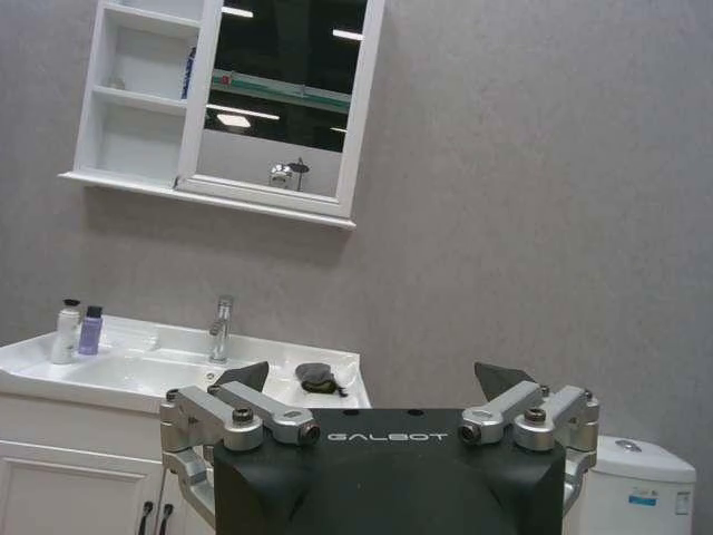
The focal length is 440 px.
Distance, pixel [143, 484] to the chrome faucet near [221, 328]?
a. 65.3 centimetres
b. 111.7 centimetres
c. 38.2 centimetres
c
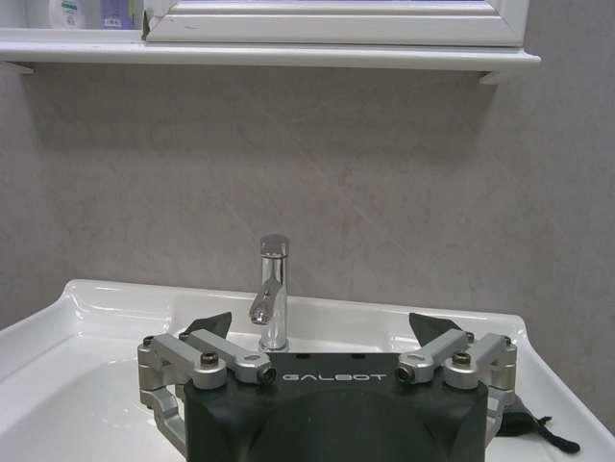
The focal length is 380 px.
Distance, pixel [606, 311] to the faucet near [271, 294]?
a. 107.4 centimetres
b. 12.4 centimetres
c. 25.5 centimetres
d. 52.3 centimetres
d
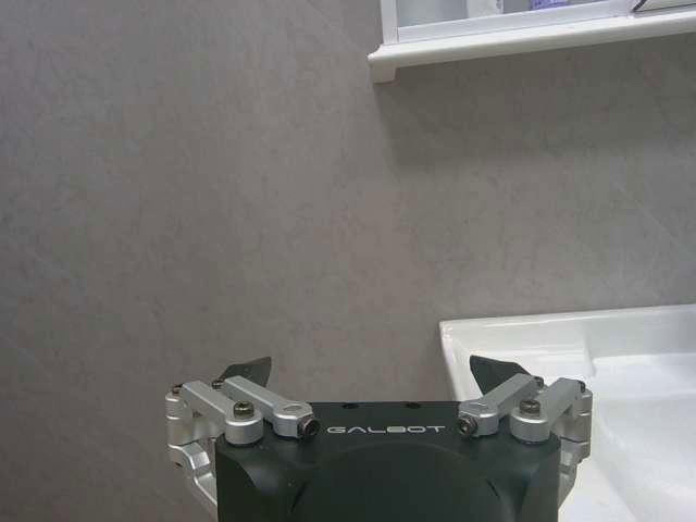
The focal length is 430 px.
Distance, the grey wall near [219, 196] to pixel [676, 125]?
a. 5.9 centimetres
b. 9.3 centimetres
b
